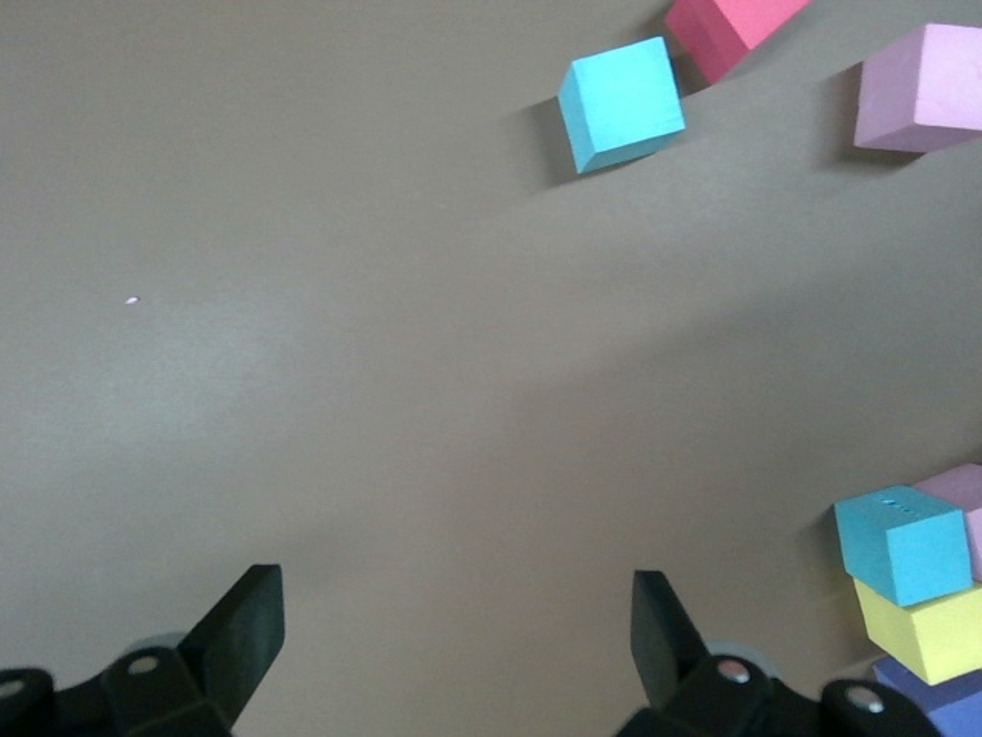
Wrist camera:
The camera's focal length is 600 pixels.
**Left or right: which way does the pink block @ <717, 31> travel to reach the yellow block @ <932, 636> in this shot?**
right

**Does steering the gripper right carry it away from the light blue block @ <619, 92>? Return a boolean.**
false

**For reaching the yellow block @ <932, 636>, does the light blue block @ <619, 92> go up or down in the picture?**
down

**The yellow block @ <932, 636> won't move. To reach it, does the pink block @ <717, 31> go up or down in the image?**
down

